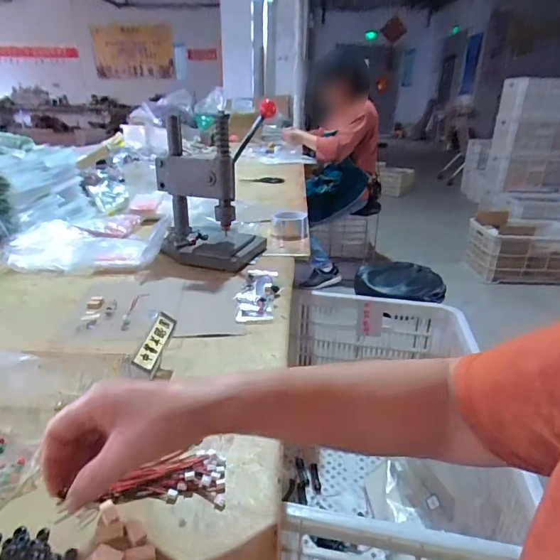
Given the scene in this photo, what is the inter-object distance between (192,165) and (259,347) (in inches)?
18.05

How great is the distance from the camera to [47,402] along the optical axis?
470mm

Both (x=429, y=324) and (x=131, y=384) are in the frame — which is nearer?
(x=131, y=384)

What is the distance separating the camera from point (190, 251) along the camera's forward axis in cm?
90.9

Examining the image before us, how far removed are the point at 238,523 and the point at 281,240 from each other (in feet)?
2.575

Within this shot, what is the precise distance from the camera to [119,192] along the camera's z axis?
1.458 metres

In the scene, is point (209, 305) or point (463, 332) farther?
point (463, 332)

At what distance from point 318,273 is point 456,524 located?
200.8 centimetres

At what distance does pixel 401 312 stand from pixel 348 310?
124mm

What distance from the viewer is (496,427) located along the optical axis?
32.5 cm

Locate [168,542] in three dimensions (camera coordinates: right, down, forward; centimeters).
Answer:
(-8.8, 20.8, 33.6)

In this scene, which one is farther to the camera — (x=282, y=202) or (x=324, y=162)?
(x=324, y=162)

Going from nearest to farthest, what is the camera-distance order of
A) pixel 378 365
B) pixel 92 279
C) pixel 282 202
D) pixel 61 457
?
pixel 61 457
pixel 378 365
pixel 92 279
pixel 282 202

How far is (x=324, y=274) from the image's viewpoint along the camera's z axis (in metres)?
2.663

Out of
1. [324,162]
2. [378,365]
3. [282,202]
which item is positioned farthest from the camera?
[324,162]

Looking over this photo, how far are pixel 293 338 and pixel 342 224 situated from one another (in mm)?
1982

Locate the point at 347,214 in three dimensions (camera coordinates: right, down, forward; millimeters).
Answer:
(456, -442, 2842)

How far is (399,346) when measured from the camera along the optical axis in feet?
3.310

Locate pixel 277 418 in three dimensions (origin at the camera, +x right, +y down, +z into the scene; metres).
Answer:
(-0.002, 0.108, 0.331)

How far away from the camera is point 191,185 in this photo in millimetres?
897

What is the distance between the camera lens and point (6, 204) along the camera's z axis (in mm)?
964

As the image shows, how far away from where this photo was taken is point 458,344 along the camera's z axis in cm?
98.8

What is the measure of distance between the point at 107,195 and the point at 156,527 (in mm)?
1267
